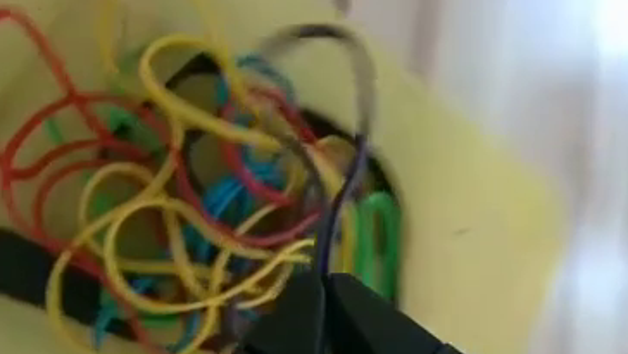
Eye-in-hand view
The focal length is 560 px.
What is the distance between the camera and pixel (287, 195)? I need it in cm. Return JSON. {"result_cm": 19.0}
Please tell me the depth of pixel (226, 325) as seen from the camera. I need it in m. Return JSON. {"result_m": 0.185}
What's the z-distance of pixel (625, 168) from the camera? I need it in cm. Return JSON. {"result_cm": 30.2}
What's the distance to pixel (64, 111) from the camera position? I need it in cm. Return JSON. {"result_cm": 18.4}
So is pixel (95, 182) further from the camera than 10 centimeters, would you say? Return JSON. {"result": true}
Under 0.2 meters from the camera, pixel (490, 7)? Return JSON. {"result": false}
